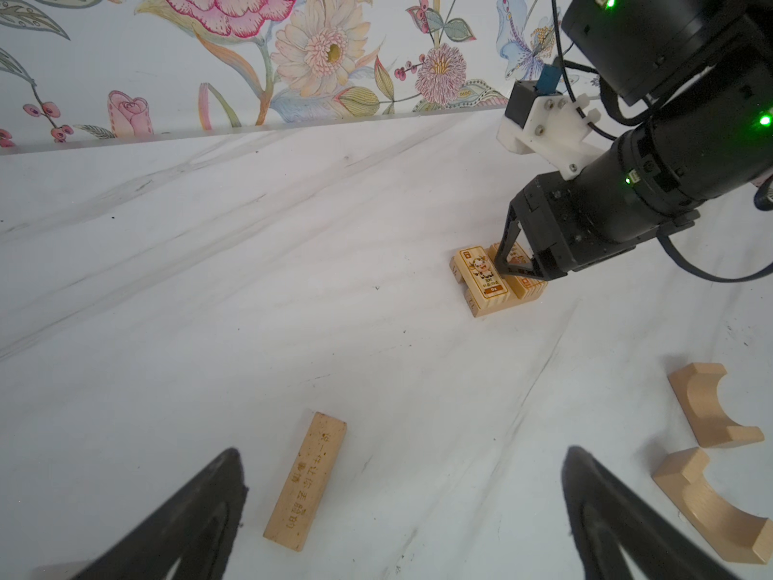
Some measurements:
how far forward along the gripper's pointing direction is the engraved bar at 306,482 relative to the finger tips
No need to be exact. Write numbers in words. eight centimetres
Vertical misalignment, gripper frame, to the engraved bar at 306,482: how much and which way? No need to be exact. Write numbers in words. down: twelve centimetres
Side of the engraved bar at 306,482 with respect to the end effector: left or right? left
